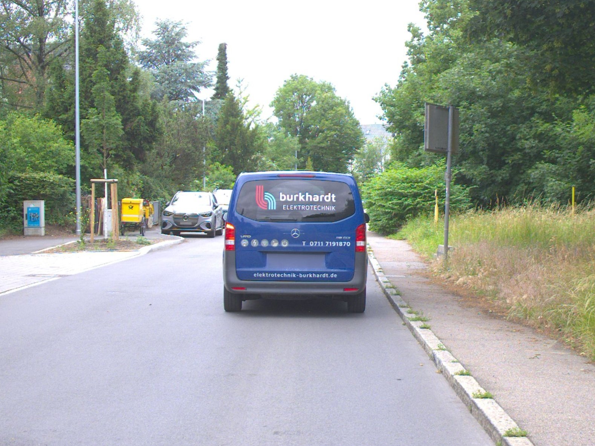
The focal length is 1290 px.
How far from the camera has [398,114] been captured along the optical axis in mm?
61036

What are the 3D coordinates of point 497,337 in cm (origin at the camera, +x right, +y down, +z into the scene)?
(212, 121, 1373)

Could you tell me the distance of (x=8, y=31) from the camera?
50.0m

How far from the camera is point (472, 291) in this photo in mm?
20380

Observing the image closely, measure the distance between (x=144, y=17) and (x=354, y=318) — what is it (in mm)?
37512

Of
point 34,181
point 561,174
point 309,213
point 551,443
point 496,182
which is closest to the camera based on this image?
point 551,443

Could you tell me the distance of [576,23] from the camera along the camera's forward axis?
20.0 metres

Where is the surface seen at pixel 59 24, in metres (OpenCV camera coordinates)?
(-9.06, -7.51, 49.40)

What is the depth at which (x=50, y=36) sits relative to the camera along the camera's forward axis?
161 feet

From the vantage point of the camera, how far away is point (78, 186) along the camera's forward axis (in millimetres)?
43349

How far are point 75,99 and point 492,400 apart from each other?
1515 inches

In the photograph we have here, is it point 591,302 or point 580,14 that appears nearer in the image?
point 591,302

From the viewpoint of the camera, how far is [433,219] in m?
45.7

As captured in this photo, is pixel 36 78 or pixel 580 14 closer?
pixel 580 14

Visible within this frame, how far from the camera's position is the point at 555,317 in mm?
14882

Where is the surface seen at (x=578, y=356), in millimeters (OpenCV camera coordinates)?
(2689, 1272, 12342)

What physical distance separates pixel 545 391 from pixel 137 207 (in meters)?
34.4

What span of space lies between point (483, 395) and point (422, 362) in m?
2.72

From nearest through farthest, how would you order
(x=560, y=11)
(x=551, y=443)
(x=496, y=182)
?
(x=551, y=443) < (x=560, y=11) < (x=496, y=182)

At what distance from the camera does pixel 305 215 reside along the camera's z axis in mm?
15777

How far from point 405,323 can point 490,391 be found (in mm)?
6244

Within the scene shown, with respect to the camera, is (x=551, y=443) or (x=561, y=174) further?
(x=561, y=174)

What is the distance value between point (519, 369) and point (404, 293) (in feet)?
26.1
